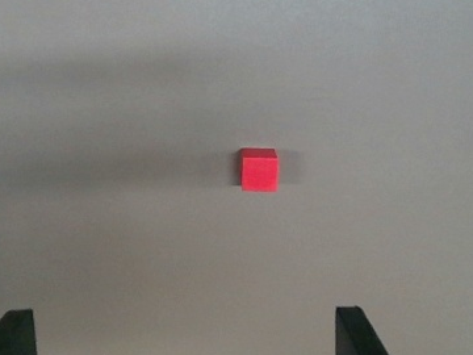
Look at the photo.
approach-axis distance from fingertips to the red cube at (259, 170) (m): 0.341
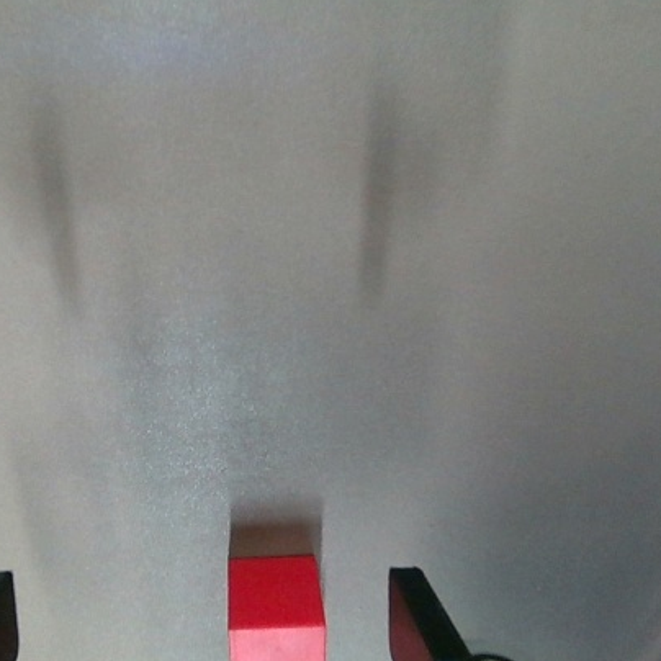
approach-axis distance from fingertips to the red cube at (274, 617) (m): 0.056
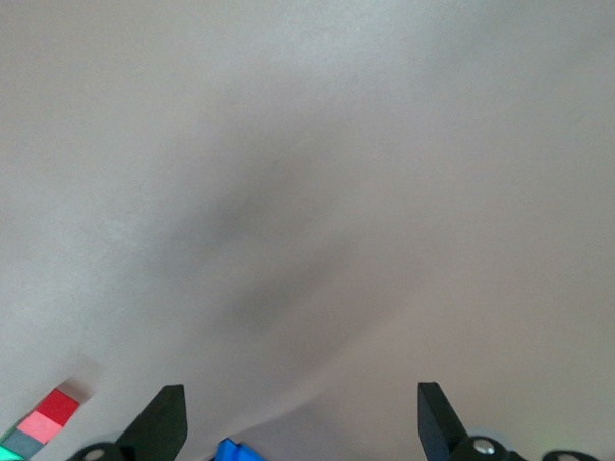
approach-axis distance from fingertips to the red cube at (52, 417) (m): 0.253
